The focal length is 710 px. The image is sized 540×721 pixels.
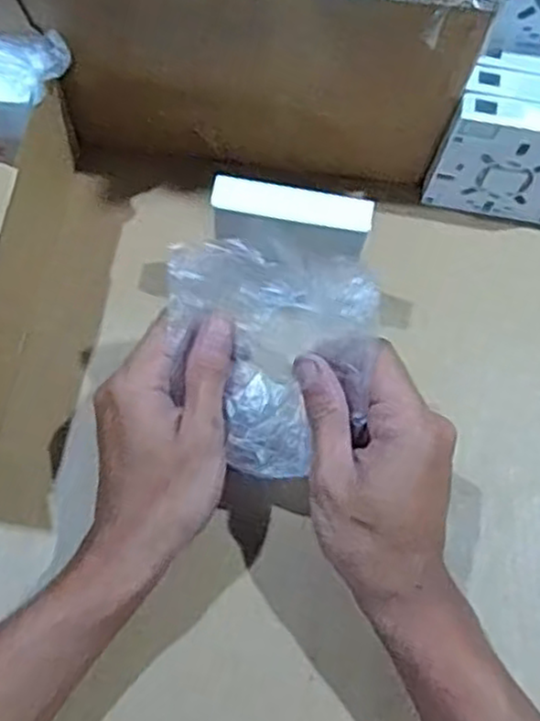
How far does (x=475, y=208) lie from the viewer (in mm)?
481

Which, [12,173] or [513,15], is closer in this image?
[12,173]

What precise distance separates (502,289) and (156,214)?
23.2 cm

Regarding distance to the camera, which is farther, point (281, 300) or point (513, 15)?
point (513, 15)

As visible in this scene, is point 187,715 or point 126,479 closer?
point 126,479

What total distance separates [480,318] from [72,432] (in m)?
0.262

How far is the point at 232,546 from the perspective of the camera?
396mm

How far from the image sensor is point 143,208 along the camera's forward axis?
1.542 ft

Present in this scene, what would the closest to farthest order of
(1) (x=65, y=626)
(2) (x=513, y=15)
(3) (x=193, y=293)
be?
(1) (x=65, y=626) → (3) (x=193, y=293) → (2) (x=513, y=15)

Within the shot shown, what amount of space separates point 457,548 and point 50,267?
0.298m

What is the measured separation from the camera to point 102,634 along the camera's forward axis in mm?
330

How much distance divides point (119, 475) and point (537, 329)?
11.07 inches

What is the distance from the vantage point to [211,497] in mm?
348

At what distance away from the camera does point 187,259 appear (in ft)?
1.127

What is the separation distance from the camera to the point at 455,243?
471mm

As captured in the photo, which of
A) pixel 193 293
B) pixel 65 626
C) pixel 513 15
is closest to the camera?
pixel 65 626

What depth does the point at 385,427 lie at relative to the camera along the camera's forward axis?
33.2cm

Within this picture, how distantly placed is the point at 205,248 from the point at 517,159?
0.699ft

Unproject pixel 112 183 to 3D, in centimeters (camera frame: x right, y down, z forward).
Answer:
(-11.2, -12.5, 49.6)

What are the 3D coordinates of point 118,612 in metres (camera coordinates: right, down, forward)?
(-0.071, 0.116, 0.332)

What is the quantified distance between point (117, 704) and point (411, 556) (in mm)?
168

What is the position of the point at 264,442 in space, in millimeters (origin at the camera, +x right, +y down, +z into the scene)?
(-3, 40, 358)

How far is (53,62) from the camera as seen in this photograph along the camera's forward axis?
38.9 centimetres
